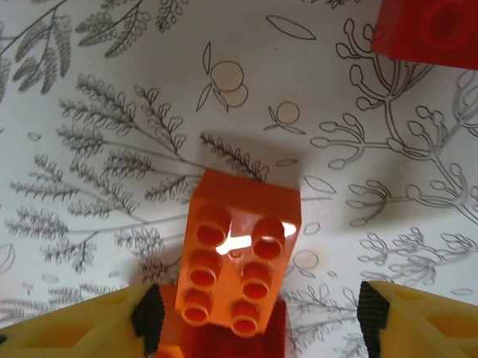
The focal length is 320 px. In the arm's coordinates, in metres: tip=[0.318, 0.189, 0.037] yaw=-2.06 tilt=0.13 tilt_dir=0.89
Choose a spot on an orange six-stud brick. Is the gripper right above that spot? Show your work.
Orange six-stud brick: pixel (239, 257)
Spot straight below the gripper: (262, 291)
Offset right in the picture ~ -0.007 m
Offset up in the picture ~ 0.010 m
Picture right, in the arm's axes = (cos(yaw), sin(yaw)) = (cos(-2.06), sin(-2.06)) = (-0.470, -0.883)
Picture up, in the arm's axes = (-sin(yaw), cos(yaw)) = (0.883, -0.470)
Move = offset right * picture right + offset up * picture up = -0.007 * (-0.470, -0.883) + 0.010 * (0.883, -0.470) = (0.012, 0.001) m
New position = tip + move = (0.318, 0.189) + (0.012, 0.001) = (0.330, 0.190) m
Length of the move = sqrt(0.012**2 + 0.001**2) = 0.012 m
Lined up (within 0.02 m)? 0.012 < 0.02, so yes
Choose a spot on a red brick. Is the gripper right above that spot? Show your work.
Red brick: pixel (230, 351)
Spot straight below the gripper: (262, 291)
Offset right in the picture ~ -0.011 m
Offset up in the picture ~ -0.030 m
Picture right, in the arm's axes = (cos(yaw), sin(yaw)) = (cos(-2.06), sin(-2.06)) = (-0.470, -0.883)
Picture up, in the arm's axes = (-sin(yaw), cos(yaw)) = (0.883, -0.470)
Move = offset right * picture right + offset up * picture up = -0.011 * (-0.470, -0.883) + (-0.030) * (0.883, -0.470) = (-0.021, 0.024) m
New position = tip + move = (0.318, 0.189) + (-0.021, 0.024) = (0.297, 0.213) m
Length of the move = sqrt((-0.021)**2 + 0.024**2) = 0.032 m
Lined up (within 0.02 m)? 0.032 >= 0.02, so no
